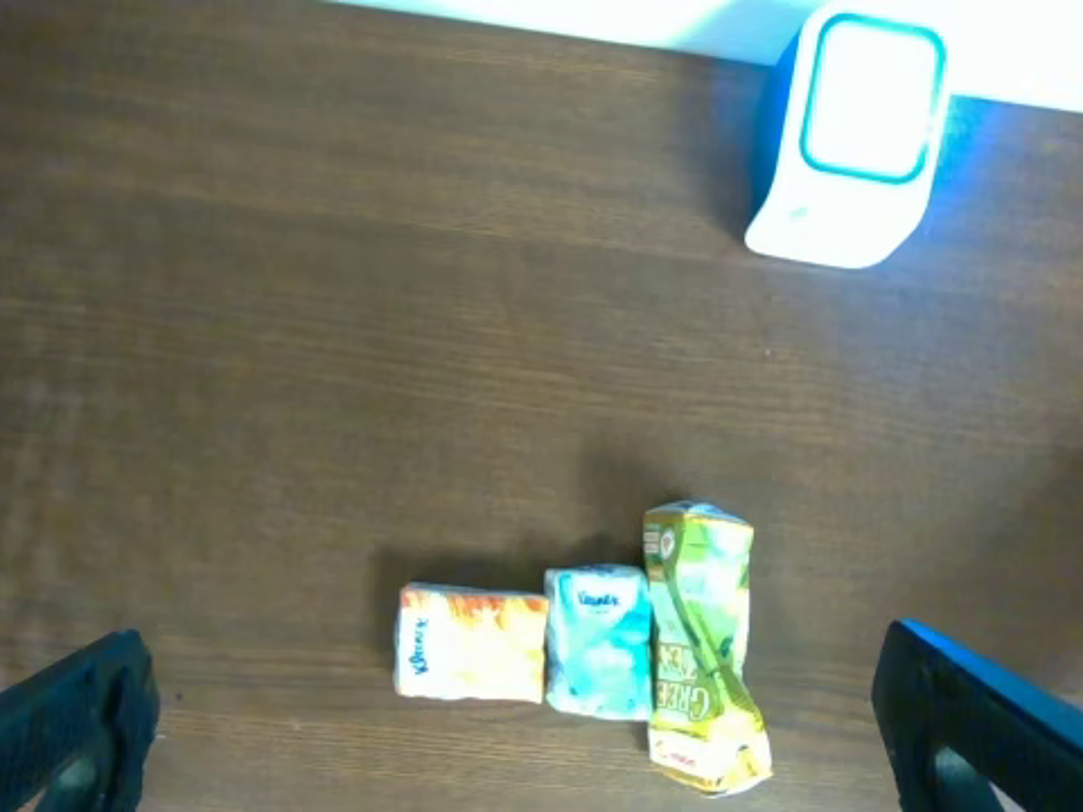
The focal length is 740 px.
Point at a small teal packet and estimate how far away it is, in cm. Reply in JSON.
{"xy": [601, 616], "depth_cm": 36.9}
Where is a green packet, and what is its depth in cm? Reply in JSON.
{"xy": [707, 722], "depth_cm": 34.9}
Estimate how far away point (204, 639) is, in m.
0.379
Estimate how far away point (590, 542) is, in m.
0.410
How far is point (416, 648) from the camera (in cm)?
36.2
